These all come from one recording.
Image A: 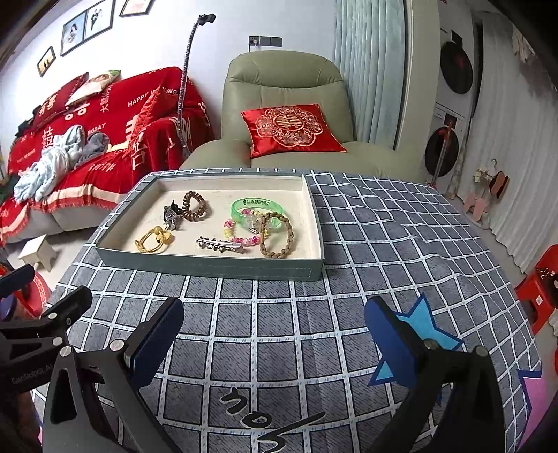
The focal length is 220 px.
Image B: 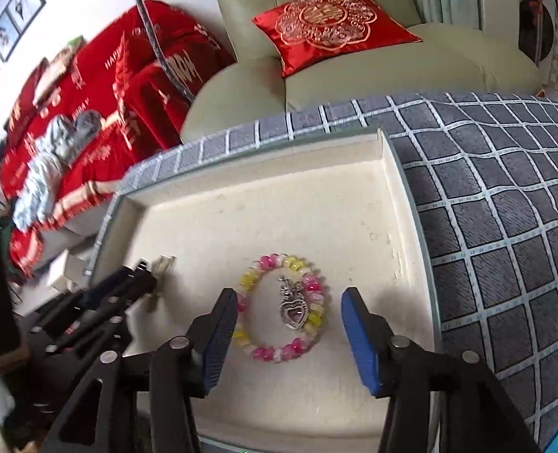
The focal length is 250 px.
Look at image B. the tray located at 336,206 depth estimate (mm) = 186
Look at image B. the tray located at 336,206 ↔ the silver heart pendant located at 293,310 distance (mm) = 84
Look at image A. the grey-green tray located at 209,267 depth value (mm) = 220
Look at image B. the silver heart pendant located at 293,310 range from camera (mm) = 150
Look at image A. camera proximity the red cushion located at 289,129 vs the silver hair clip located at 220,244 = silver hair clip
